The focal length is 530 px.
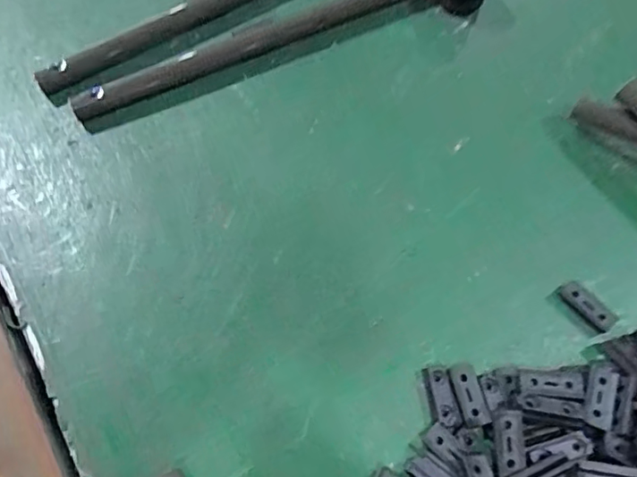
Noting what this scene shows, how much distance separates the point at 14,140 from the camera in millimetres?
394

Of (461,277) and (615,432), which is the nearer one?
(615,432)

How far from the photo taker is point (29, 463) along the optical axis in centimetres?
28.0

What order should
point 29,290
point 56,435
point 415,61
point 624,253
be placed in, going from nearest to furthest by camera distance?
point 56,435 → point 29,290 → point 624,253 → point 415,61

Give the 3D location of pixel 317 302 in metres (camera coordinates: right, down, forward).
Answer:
(-0.001, 0.040, 0.335)

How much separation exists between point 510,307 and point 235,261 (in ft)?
0.59

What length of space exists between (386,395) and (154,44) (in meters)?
0.33

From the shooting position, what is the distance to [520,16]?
474 millimetres

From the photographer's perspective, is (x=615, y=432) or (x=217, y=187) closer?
(x=615, y=432)

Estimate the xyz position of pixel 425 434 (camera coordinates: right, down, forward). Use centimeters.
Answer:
(6.0, 11.2, 30.7)

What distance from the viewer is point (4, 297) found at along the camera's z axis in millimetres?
339

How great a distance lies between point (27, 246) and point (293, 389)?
20.8 cm

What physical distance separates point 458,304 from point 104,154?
277mm

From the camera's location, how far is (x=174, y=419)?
299 mm

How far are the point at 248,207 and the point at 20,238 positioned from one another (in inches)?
6.29

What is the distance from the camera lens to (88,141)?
0.40 metres

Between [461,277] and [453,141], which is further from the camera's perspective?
[453,141]

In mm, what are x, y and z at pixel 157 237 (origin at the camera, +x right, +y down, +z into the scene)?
(-112, -1, 363)

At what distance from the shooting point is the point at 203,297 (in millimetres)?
337

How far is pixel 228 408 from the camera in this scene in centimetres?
29.9

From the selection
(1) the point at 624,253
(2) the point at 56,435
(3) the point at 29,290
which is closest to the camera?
(2) the point at 56,435

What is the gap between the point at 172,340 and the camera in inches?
12.70

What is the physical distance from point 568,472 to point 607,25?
37.2 centimetres
